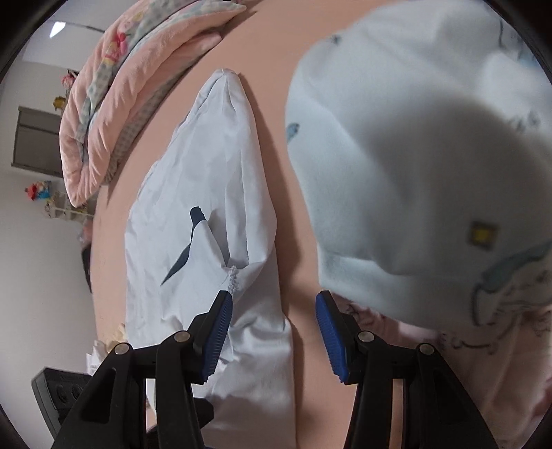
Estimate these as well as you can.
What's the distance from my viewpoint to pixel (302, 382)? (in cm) That's 12.9 cm.
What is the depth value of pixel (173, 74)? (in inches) Roughly 16.7 in.
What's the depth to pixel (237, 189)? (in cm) Somewhere near 16.6 cm.
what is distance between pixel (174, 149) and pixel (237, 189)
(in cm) Estimated: 19.8 cm.
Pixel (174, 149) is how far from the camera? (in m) 0.281 m from the camera.
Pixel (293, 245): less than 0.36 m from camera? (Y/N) Y
